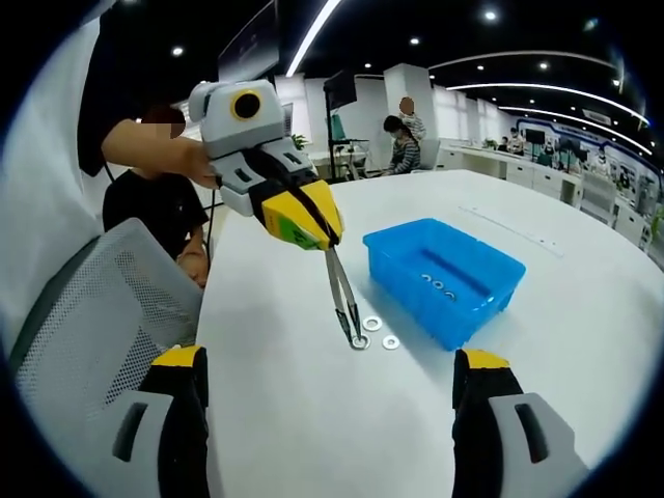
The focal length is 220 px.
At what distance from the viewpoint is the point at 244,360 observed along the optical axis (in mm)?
180

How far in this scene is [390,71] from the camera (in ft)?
10.424

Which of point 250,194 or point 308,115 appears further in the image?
point 308,115

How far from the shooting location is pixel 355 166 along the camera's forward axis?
90.68 inches

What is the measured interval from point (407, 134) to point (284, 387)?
2357mm

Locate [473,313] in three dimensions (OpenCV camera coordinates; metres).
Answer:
(0.104, 0.045, 0.134)

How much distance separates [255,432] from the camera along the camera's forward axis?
0.116 m

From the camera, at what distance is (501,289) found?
5.86 inches

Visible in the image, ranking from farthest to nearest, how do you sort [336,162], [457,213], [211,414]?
[336,162] → [457,213] → [211,414]

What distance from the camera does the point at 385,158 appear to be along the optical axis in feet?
14.593

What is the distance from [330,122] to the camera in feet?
5.718

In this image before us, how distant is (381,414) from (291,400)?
0.071 m

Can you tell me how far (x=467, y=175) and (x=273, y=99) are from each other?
1.019 m

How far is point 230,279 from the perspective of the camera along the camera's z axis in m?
0.306

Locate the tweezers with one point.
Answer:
(339, 293)

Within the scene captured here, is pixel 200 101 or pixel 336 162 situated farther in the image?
pixel 336 162

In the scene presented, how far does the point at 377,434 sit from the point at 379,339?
9.2cm

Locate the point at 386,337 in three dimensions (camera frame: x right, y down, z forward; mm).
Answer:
(50, 79, 192)
